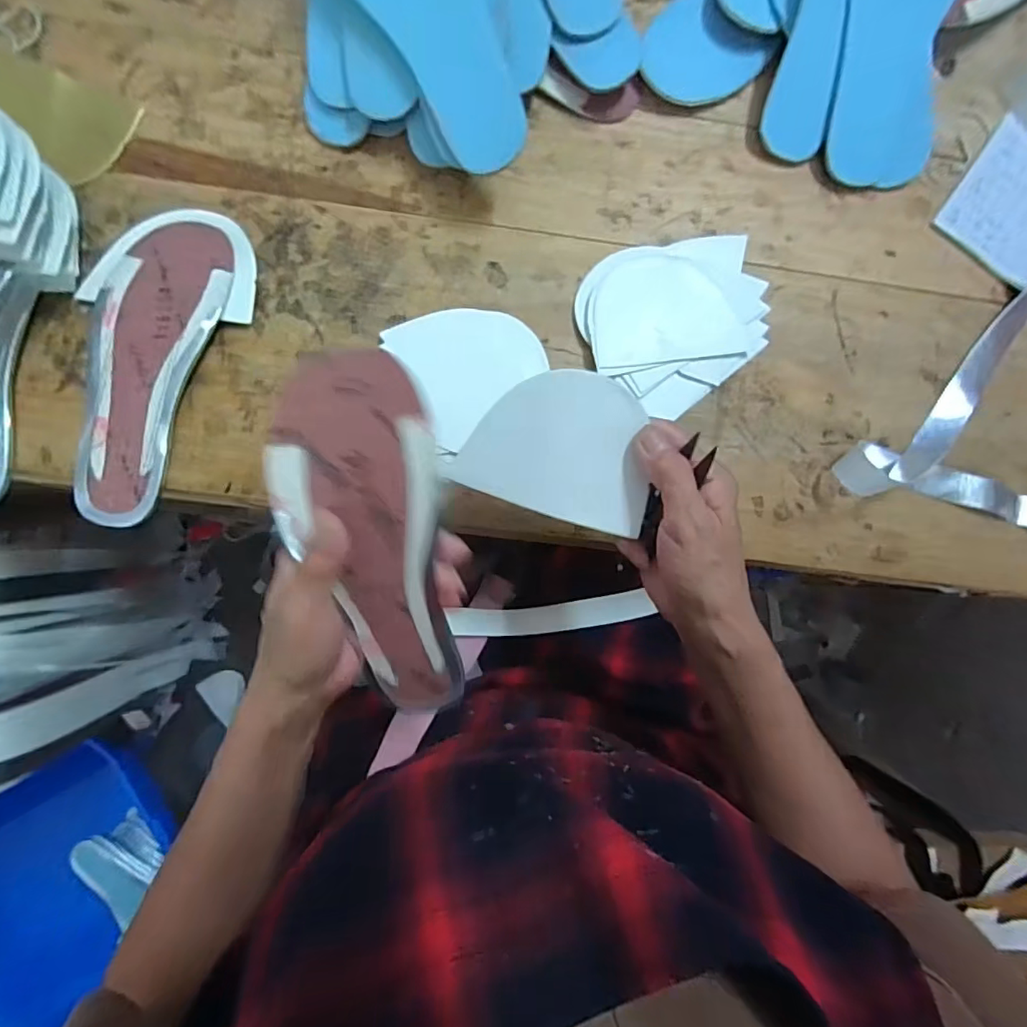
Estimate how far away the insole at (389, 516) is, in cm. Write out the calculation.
Endpoints: (355, 349), (398, 709)
True size ≈ 19.5 cm
Size in pixels = √((398 - 355)² + (709 - 349)²) = 363 px
Focal length ≈ 540 px
Depth = focal length · true size / size in pixels = 540 · 19.5 / 363 = 29.0 cm
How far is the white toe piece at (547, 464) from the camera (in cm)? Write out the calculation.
Endpoints: (448, 463), (641, 523)
True size ≈ 12.1 cm
Size in pixels = √((641 - 448)² + (523 - 463)²) = 202 px
Depth = focal length · true size / size in pixels = 540 · 12.1 / 202 = 32.3 cm
